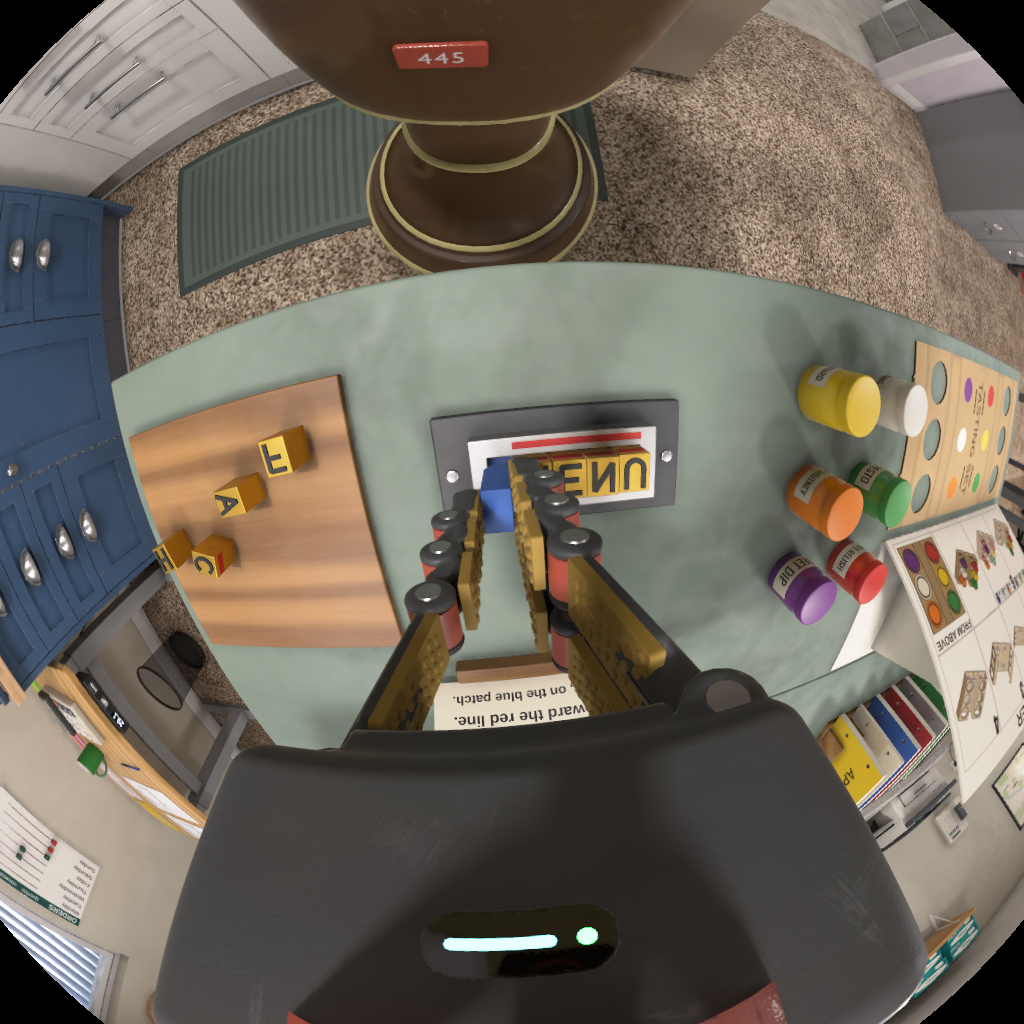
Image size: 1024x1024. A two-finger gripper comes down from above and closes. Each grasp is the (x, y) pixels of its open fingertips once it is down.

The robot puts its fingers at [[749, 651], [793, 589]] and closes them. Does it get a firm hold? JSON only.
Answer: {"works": false, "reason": "finger_hits_object"}

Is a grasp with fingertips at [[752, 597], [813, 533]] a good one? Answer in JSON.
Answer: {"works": false, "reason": "slips"}

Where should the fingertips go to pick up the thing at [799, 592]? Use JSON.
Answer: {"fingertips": [[773, 611], [820, 554]]}

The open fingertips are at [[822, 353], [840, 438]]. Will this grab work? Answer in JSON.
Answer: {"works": true}

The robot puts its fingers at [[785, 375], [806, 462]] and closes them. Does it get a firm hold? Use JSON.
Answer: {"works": false, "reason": "misses"}

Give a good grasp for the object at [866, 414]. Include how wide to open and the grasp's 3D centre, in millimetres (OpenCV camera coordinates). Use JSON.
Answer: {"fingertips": [[825, 440], [838, 354]], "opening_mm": 63, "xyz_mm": [226, -80, 205]}

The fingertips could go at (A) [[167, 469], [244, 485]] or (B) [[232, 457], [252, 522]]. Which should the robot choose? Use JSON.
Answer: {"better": "B", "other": "finger_hits_object"}

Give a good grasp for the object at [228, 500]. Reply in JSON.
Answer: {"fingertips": [[235, 440], [259, 536]]}

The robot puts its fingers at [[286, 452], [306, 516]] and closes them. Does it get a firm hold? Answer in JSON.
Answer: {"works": false, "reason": "finger_hits_object"}

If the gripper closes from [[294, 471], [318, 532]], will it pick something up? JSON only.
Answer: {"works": false, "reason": "finger_hits_object"}

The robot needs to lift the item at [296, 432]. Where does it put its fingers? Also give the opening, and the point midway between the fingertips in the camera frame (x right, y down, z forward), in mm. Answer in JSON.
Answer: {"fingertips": [[273, 421], [312, 472]], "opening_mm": 40, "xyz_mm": [-132, -39, 209]}

